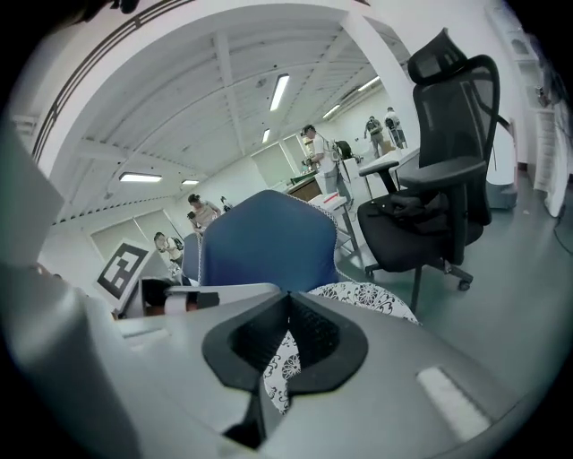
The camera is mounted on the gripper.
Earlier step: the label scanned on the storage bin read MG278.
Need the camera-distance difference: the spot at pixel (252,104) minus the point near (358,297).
The additional distance from the camera to the spot at pixel (252,104), beyond the point near (358,297), is 1.97 m.
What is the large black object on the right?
An office chair
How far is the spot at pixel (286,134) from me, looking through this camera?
Seen from the camera, the spot at pixel (286,134) lies at a depth of 4.82 m.
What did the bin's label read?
The bin's label read MG278.
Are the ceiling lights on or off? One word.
On
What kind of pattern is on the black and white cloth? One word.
Floral
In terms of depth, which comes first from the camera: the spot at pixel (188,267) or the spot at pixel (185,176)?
Of the spot at pixel (188,267) and the spot at pixel (185,176), the lower depth value goes to the spot at pixel (188,267).
